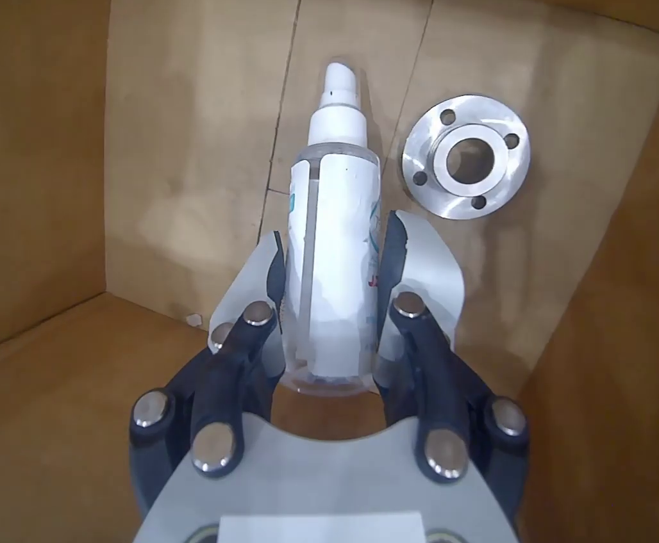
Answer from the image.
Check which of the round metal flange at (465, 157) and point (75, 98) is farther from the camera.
point (75, 98)
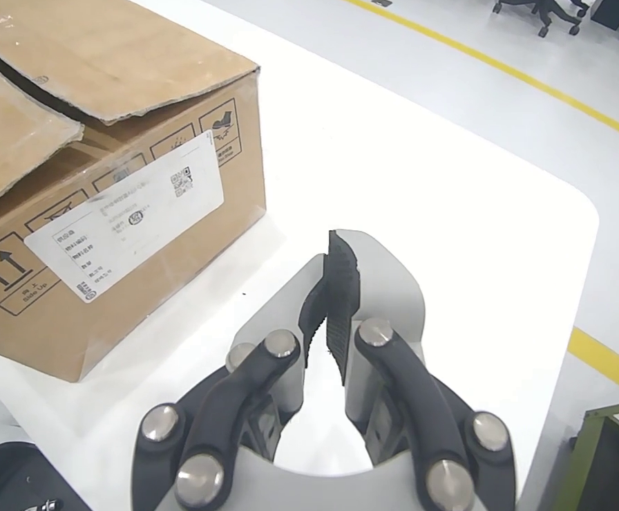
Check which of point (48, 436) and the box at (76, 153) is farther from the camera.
point (48, 436)
